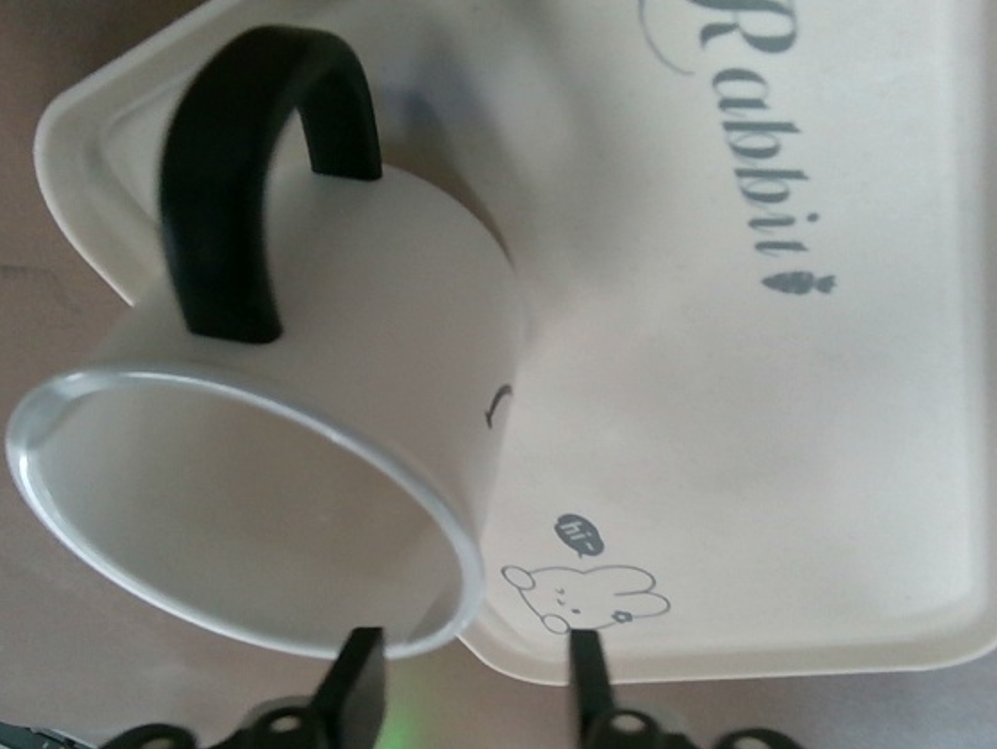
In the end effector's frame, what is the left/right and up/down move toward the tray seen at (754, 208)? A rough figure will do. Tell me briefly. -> The gripper should go 7 cm right and 11 cm up.
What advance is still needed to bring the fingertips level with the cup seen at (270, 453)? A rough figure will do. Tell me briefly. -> Roughly 2 cm.
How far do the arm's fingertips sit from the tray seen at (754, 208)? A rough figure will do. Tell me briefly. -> The tray is 13 cm away.
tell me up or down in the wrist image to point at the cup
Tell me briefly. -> Move up in the image.
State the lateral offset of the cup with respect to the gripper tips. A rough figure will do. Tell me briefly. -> Roughly 5 cm left for the cup.
